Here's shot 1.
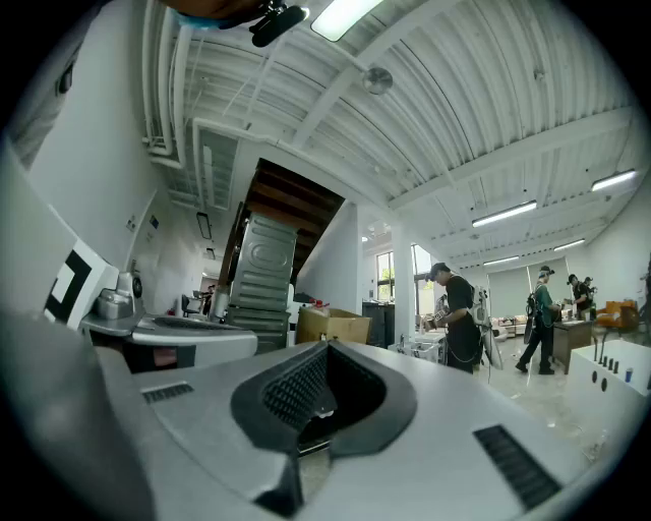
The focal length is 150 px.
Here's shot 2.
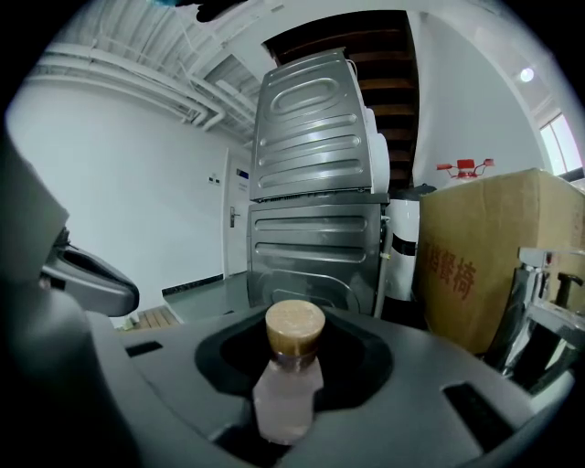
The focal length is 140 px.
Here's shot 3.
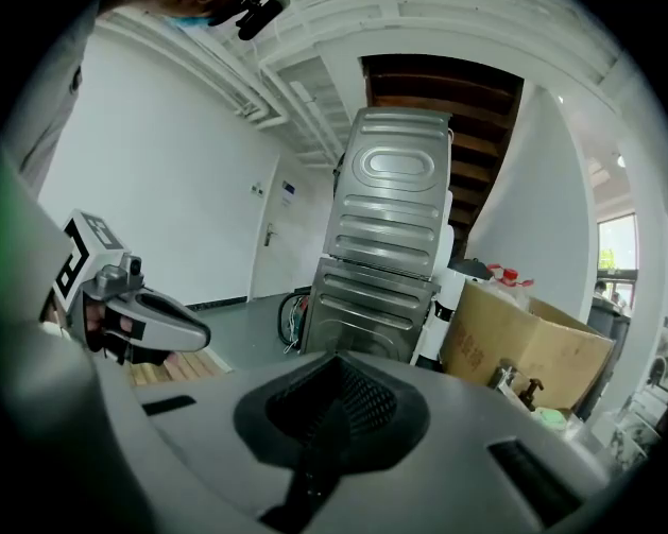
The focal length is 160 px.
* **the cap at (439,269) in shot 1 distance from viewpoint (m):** 1.46
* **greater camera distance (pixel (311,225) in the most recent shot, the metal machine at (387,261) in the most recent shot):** pixel (311,225) in the most recent shot
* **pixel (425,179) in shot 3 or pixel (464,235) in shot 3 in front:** pixel (425,179) in shot 3
